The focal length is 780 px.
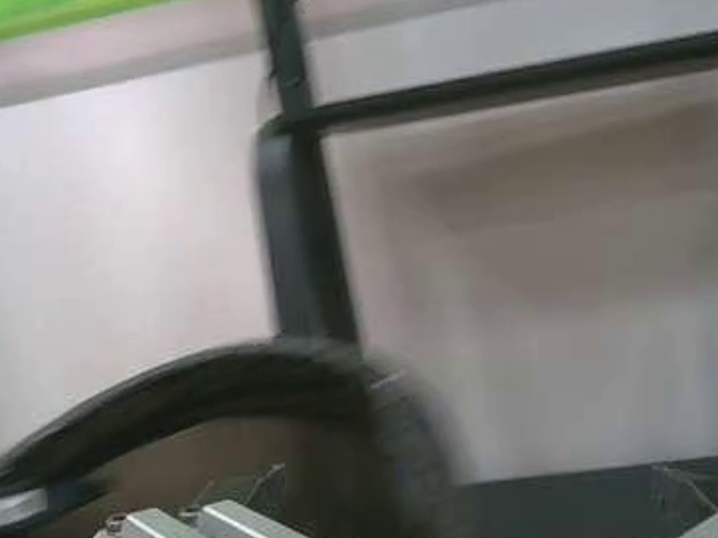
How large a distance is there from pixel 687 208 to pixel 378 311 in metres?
0.420

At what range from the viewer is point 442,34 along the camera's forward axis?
3.182 ft

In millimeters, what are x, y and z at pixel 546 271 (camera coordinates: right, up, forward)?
(243, -4, 987)

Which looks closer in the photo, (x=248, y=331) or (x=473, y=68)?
(x=473, y=68)

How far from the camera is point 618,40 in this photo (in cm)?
91.3

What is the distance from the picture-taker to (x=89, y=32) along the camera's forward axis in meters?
1.089

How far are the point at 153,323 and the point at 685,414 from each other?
2.462ft

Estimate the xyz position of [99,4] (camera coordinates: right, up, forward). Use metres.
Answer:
(-0.340, 0.349, 1.078)

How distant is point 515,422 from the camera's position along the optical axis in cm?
103.3

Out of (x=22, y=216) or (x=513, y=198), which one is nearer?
(x=513, y=198)

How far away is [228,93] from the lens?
1.055 meters

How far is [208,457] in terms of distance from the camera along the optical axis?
0.373 m

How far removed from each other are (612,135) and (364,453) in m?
0.729

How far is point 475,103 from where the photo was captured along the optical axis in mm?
750

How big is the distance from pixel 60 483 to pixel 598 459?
0.815 m

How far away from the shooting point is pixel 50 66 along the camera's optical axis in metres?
1.113

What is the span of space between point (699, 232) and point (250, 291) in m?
0.601

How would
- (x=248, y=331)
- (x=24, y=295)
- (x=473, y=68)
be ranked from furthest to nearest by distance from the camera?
(x=24, y=295)
(x=248, y=331)
(x=473, y=68)

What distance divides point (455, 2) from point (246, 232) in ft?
1.330

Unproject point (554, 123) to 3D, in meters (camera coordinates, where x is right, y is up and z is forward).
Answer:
(0.243, 0.180, 0.951)

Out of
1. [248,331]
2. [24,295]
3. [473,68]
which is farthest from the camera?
[24,295]

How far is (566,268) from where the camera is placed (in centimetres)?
97.9

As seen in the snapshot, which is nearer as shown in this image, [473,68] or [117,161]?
[473,68]
